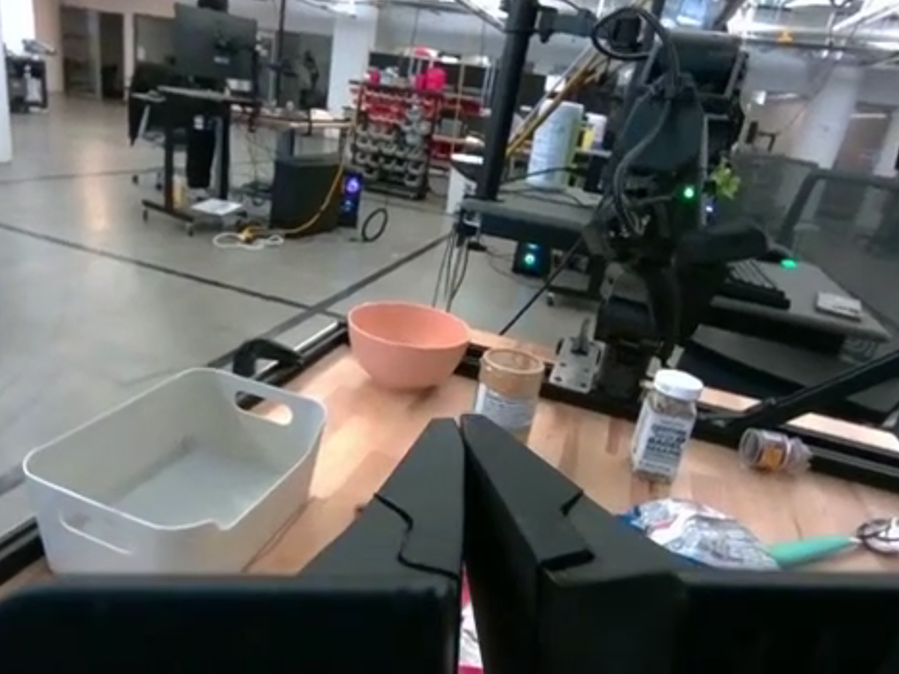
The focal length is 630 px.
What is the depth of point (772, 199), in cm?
249.0
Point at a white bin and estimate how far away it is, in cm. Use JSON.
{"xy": [168, 488], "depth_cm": 50.9}
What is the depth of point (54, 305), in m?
3.08
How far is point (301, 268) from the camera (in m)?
4.03
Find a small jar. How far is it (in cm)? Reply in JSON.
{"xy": [668, 407], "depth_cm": 60.2}
